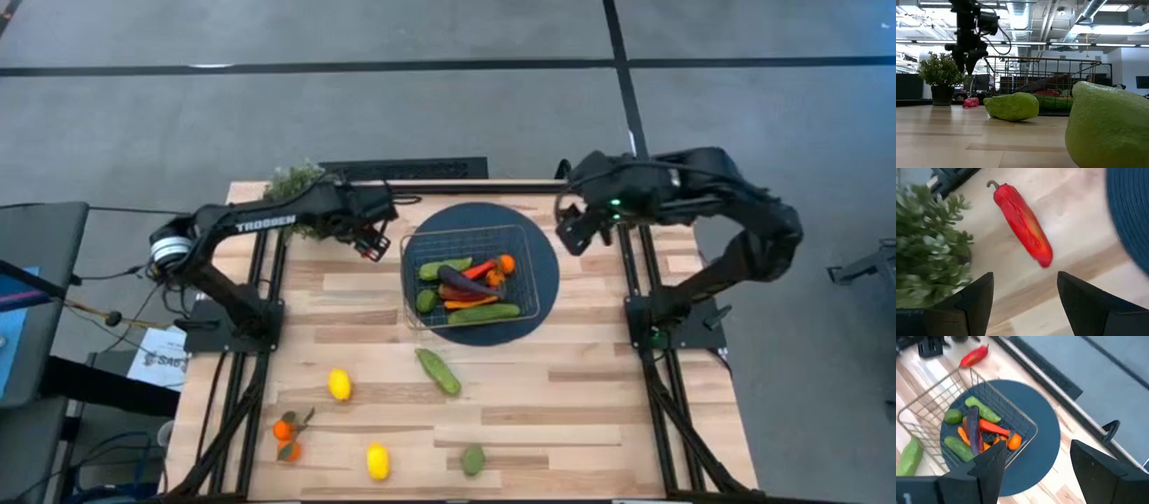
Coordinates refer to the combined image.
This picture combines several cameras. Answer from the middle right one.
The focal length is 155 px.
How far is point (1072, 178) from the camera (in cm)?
20.6
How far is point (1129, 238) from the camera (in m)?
0.189
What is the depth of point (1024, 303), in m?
0.232
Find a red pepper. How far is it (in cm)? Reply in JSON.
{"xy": [1022, 224], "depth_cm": 19.6}
